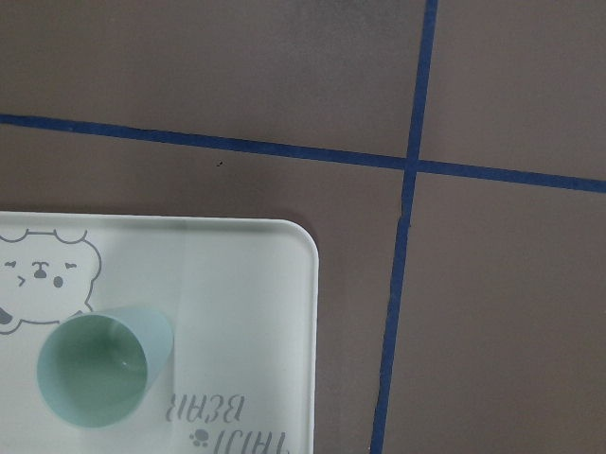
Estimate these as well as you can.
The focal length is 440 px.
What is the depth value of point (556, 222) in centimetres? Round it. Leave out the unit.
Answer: 37
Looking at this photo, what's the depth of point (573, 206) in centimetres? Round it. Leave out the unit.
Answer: 36
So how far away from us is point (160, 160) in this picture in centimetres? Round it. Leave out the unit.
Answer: 37
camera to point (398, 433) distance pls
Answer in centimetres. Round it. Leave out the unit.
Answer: 37
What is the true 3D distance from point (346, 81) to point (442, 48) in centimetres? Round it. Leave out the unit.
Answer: 8
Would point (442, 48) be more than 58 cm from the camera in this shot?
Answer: nope
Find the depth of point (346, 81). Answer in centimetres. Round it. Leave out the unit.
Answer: 37
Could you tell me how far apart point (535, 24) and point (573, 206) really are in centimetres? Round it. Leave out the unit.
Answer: 16
